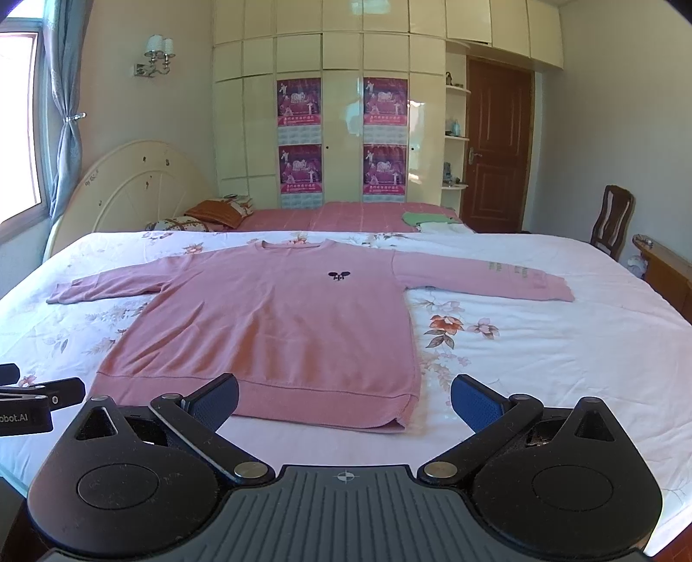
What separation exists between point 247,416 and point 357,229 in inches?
58.96

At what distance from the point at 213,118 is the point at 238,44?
73.6 cm

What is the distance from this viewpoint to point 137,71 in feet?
4.080

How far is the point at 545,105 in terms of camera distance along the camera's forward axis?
99.40 inches

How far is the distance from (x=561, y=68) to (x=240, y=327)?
3616 millimetres

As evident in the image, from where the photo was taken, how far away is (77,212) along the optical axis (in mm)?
1039

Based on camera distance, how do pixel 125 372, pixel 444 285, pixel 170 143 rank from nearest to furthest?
pixel 125 372
pixel 444 285
pixel 170 143

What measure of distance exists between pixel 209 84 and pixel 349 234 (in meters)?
2.505

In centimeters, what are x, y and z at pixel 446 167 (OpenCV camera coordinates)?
(94.3, -123.5, 275.8)

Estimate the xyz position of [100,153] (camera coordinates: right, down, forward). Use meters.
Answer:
(-1.263, -0.753, 1.174)

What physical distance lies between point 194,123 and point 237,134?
1.478 feet

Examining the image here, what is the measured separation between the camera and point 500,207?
314.3 centimetres

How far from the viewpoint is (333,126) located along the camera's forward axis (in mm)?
2444

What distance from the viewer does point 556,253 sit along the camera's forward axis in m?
0.695

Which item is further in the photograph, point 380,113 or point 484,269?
point 380,113

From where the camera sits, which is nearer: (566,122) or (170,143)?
(170,143)

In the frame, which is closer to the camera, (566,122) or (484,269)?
(484,269)

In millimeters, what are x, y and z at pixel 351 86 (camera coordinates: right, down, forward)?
(42, -1773, 2268)

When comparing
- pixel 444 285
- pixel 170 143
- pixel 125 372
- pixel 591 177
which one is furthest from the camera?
pixel 591 177

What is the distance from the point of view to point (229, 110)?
7.687ft

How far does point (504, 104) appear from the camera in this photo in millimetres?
2603

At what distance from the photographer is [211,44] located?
79.28 inches

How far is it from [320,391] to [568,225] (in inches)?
126.72
